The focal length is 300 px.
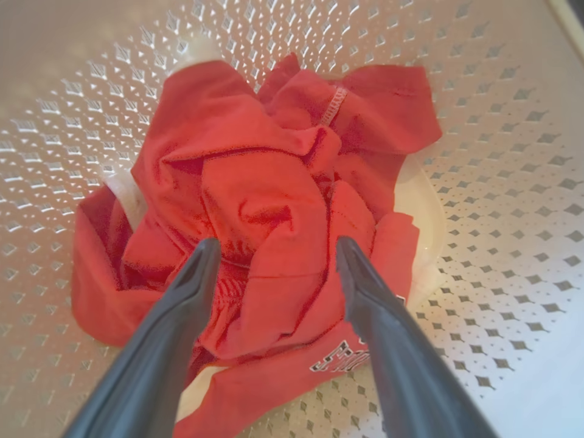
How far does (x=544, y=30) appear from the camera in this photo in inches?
4.25

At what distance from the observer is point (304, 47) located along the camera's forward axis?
0.166 m

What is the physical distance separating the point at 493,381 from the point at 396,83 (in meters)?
0.163

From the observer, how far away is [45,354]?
0.528ft

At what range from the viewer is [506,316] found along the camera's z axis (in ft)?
0.525

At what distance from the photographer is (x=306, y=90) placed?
0.523ft

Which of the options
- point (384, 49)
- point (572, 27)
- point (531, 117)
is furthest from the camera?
point (384, 49)

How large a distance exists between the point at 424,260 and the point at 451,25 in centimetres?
14.9

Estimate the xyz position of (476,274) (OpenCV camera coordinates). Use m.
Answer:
(0.116, 0.035, 0.188)

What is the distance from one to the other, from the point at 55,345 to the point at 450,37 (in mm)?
268

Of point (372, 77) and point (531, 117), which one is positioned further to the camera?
point (372, 77)

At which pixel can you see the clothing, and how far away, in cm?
(264,182), 13.5 cm

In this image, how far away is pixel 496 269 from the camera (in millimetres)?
177

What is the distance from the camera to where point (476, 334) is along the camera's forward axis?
168mm

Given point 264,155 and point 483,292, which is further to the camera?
point 483,292

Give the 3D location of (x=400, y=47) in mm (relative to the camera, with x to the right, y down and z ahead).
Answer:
(58, -92, 155)

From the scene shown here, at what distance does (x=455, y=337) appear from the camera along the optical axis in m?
0.176

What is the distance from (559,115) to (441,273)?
0.123m
